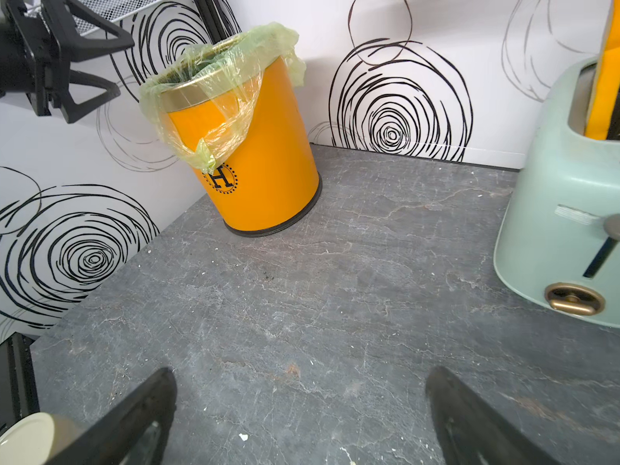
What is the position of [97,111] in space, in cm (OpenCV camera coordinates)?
(-44.3, -23.5, 52.7)

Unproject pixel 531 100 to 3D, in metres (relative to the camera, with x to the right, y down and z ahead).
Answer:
(0.335, -0.185, 0.401)

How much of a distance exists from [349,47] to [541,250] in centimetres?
47.3

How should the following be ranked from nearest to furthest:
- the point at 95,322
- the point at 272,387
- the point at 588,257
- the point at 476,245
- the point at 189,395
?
the point at 588,257 → the point at 272,387 → the point at 189,395 → the point at 476,245 → the point at 95,322

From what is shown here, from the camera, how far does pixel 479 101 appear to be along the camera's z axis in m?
0.442

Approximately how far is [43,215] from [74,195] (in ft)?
0.209

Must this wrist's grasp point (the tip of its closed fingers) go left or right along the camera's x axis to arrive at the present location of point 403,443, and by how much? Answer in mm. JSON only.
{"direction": "right", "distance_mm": 91}

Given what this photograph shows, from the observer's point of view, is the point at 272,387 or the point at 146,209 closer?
the point at 272,387

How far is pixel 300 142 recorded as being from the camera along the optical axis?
462 millimetres

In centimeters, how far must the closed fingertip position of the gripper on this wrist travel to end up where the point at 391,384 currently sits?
23.5

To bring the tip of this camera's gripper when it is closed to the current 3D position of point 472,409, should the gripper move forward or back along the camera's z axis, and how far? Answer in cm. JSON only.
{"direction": "back", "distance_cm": 2.1}

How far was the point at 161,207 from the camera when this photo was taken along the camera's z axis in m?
0.673

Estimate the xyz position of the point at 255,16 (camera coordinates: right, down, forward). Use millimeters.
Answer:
(-129, -474, 606)

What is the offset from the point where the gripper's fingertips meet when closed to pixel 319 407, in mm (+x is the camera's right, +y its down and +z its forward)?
(12, 131, 194)

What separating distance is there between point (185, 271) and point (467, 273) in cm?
47.4

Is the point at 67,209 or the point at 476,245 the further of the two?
the point at 67,209

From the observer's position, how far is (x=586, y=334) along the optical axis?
0.269 metres

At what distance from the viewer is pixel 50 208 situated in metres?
0.513

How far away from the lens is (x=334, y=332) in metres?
0.341

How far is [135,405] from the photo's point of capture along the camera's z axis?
72 millimetres

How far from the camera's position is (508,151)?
1.504 ft

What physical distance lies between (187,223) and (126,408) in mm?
593

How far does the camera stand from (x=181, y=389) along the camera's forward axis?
13.64 inches

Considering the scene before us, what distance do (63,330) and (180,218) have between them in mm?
297

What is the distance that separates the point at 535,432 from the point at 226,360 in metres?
0.335

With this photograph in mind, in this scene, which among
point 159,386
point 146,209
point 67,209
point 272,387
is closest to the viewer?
point 159,386

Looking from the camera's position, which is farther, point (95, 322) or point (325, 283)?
point (95, 322)
